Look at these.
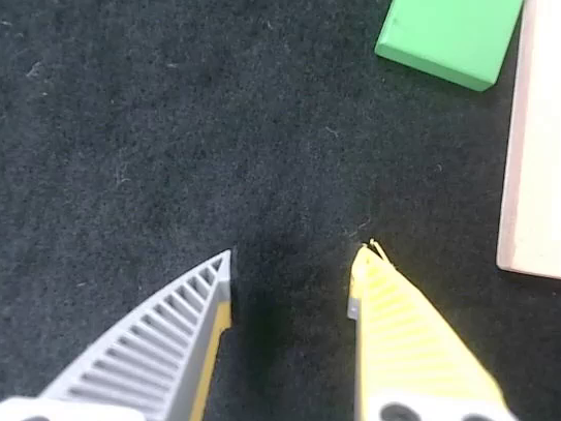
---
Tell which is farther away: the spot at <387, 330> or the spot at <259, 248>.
The spot at <259, 248>
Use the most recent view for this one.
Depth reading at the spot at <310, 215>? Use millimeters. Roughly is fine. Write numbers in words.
One hundred thirty-eight millimetres
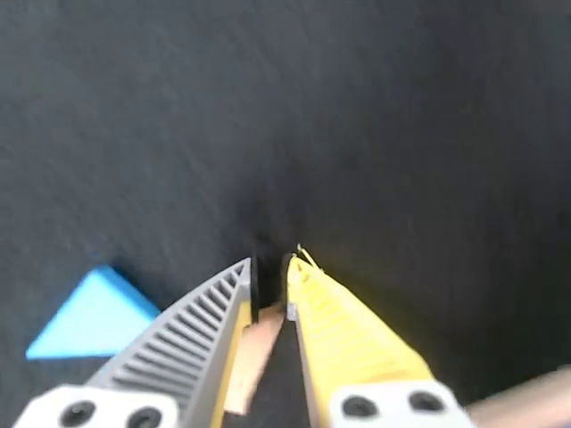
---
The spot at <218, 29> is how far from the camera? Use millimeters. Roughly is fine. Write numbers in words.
One hundred ten millimetres
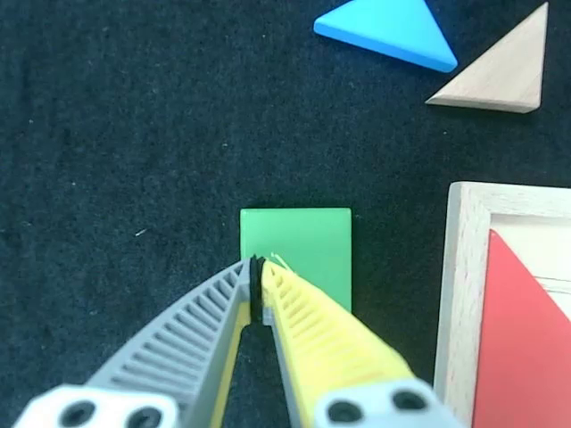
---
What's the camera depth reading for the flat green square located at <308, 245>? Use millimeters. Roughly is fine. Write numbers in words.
One hundred twenty-seven millimetres
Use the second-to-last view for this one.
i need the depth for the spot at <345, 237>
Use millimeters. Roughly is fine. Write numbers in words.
One hundred nineteen millimetres
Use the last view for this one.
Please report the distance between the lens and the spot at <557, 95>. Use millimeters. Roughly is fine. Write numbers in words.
One hundred thirty-five millimetres
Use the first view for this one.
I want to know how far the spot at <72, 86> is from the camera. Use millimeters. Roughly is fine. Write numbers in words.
One hundred thirty-seven millimetres
